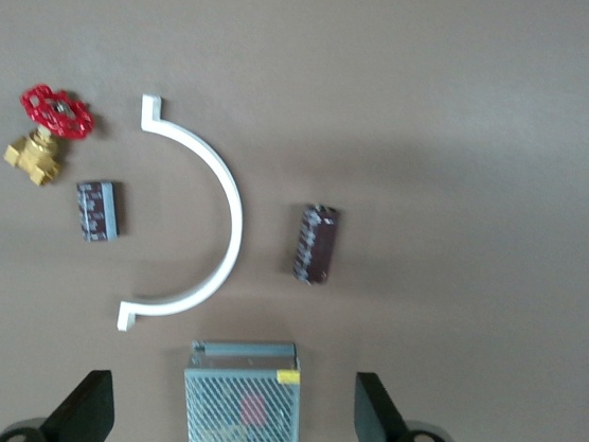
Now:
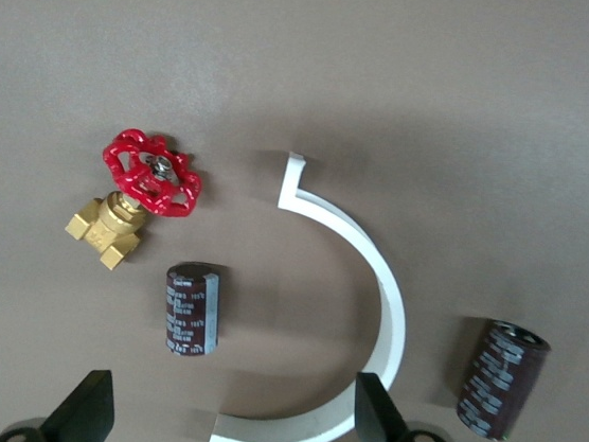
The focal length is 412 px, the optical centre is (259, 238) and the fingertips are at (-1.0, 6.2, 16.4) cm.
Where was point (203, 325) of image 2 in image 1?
[103, 217]
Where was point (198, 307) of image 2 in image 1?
[98, 204]
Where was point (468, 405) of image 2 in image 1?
[297, 264]
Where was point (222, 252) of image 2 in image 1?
[118, 171]
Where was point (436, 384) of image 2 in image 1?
[281, 257]
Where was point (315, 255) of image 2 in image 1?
[180, 168]
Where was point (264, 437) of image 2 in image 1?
[160, 301]
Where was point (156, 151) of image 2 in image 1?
[58, 97]
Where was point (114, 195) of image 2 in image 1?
[34, 130]
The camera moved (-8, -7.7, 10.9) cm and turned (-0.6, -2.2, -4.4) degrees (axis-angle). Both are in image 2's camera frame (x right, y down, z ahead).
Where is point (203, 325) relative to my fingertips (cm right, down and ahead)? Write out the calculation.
Match in image 1: (103, 217)
Lens distortion: small
Corrected for the turn = (103, 217) rotated by (0.6, 2.2, 4.4) degrees = (123, 202)
Shift in y = 202 − 325 = -123 px
Pixels from centre = 202 − 238 = -36 px
Depth = (focal length × move down − pixels from centre × move ahead) ÷ shift = (412 × (-7.7) − (-36) × 10.9) ÷ (-123) = (-3172.4 − (-392.4)) ÷ (-123) = -2780 ÷ (-123) = 22.6 cm
Right of the camera = (x − centre x) × depth ÷ focal length = (203 − 259) × 22.6 ÷ 412 = -3.1 cm
Down from the camera = (y − centre y) × depth ÷ focal length = (325 − 238) × 22.6 ÷ 412 = 4.8 cm
Offset = (right, down, depth) − fingertips = (-3.1, 4.8, 22.6) − (-1.0, 6.2, 16.4) = (-2.1, -1.4, 6.2) cm
Between the fingers? no
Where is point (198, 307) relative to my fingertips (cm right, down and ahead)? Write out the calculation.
Match in image 1: (98, 204)
Lens distortion: small
Corrected for the turn = (98, 204) rotated by (0.6, 2.2, 4.4) degrees = (119, 189)
Shift in y = 189 − 307 = -118 px
Pixels from centre = 189 − 238 = -49 px
Depth = (focal length × move down − pixels from centre × move ahead) ÷ shift = (412 × (-7.7) − (-49) × 10.9) ÷ (-118) = (-3172.4 − (-534.1)) ÷ (-118) = -2638.3 ÷ (-118) = 22.4 cm
Right of the camera = (x − centre x) × depth ÷ focal length = (198 − 259) × 22.4 ÷ 412 = -3.3 cm
Down from the camera = (y − centre y) × depth ÷ focal length = (307 − 238) × 22.4 ÷ 412 = 3.8 cm
Offset = (right, down, depth) − fingertips = (-3.3, 3.8, 22.4) − (-1.0, 6.2, 16.4) = (-2.3, -2.4, 6.0) cm
Between the fingers? no
